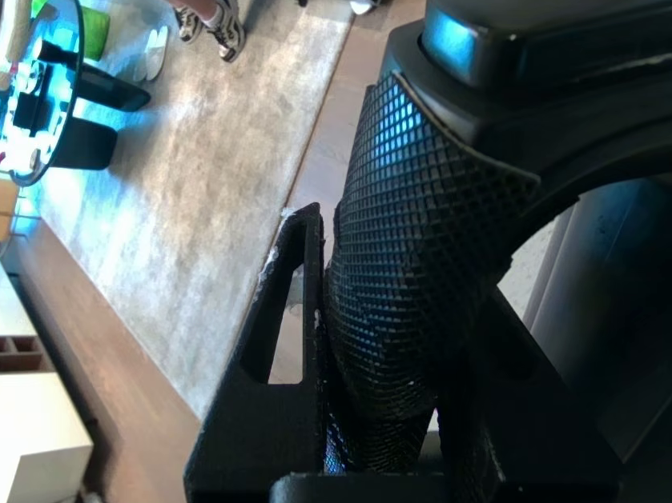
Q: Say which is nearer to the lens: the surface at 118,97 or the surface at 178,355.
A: The surface at 178,355 is nearer.
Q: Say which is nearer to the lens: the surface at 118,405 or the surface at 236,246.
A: The surface at 236,246 is nearer.
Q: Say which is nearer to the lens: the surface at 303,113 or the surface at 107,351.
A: The surface at 303,113 is nearer.
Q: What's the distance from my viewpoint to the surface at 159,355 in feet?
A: That's 7.4 feet.
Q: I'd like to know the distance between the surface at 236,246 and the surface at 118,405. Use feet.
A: About 3.7 feet.
